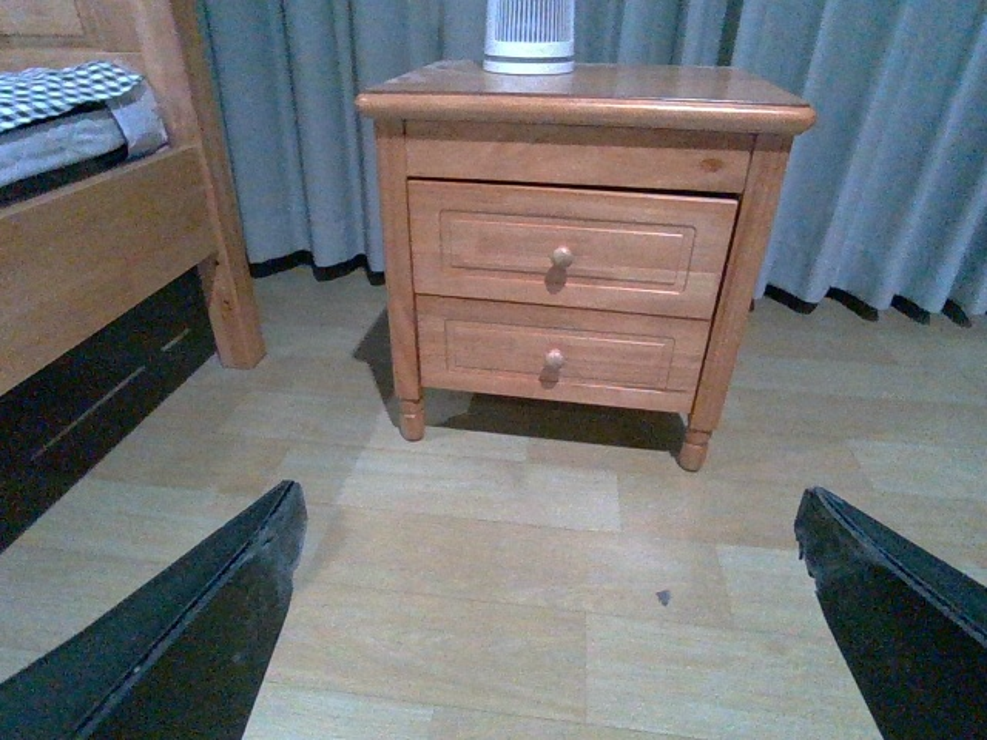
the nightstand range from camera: 0.69 m
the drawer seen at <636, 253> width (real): 0.14 m
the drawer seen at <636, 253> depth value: 0.70 m
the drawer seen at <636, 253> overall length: 0.36 m
